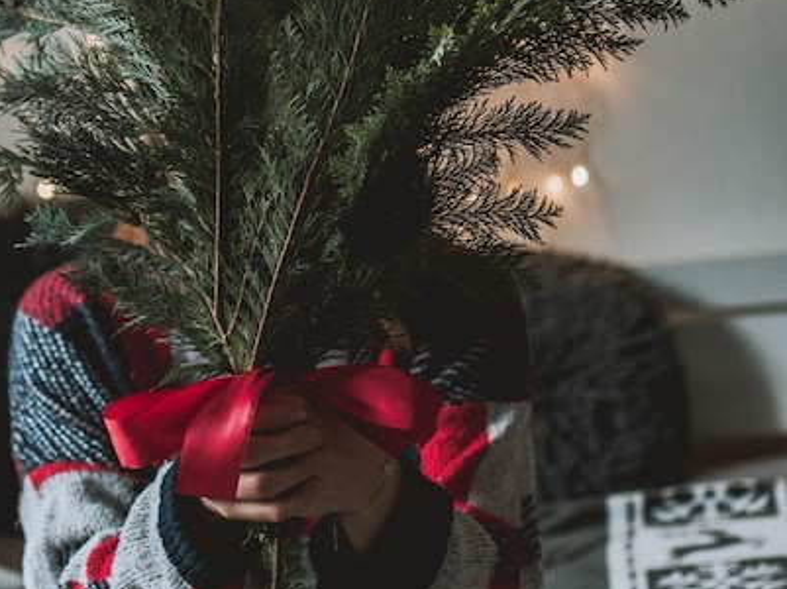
Given 0.8 m, is the red satin ribbon at column 234, row 413 nearer the camera than that?

no

Estimate the true distance between the red satin ribbon at column 234, row 413 and pixel column 232, row 187. (Unit: metres) Answer in a sentence.

The direct distance between the red satin ribbon at column 234, row 413 and pixel column 232, row 187 works out to 0.15 m.

Need depth of pixel column 236, row 10 from the camera. (Unit: metres) Answer in a sentence.

The distance between the lens and pixel column 236, row 10 is 1.40 m.

